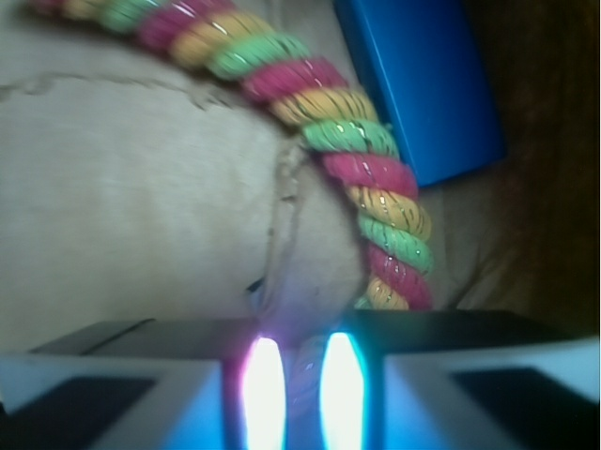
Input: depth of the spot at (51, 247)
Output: The estimated depth of the spot at (51, 247) from the camera is 8.1 cm.
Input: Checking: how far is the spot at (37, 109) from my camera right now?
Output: The camera sees the spot at (37, 109) at a depth of 8.0 cm.
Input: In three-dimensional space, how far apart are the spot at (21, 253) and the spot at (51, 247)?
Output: The straight-line distance between the spot at (21, 253) and the spot at (51, 247) is 0.9 cm.
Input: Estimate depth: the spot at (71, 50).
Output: The spot at (71, 50) sits 8.1 cm from the camera.
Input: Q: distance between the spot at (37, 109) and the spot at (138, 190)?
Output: distance from the spot at (37, 109) to the spot at (138, 190) is roughly 3.6 cm
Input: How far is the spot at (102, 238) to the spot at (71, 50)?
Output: Between the spot at (102, 238) and the spot at (71, 50), the distance is 5.4 cm.
